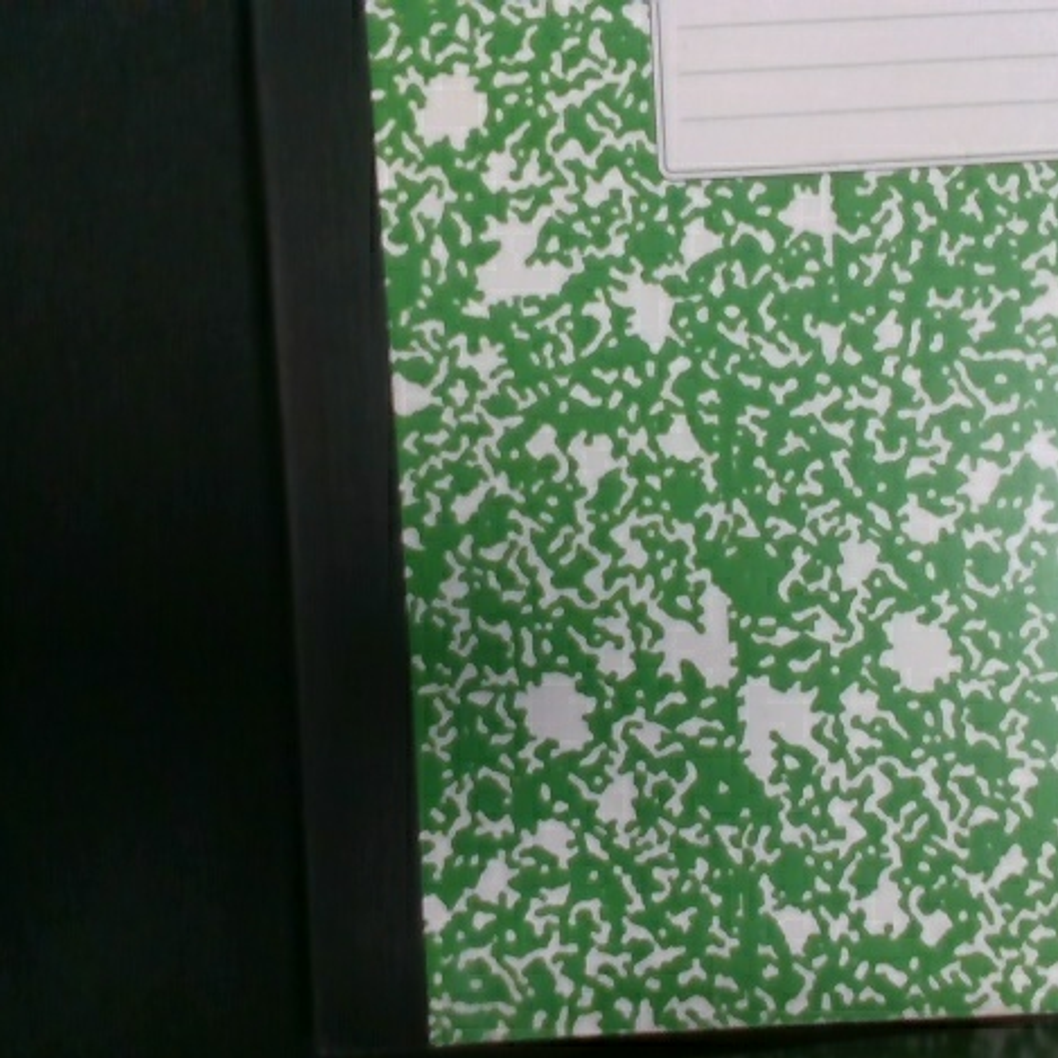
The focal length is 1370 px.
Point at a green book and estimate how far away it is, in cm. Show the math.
Location: (883, 529)
Edges: (865, 170), (865, 1018)
Span in pixels = 1018 - 170 = 848 px
Real span ≈ 13.5 cm
Distance from the camera = focal length × real span / span in pixels = 1370 × 13.5 / 848 = 21.8 cm
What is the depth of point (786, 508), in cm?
21.9
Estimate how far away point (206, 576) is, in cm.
22.8
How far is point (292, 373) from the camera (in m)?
0.222
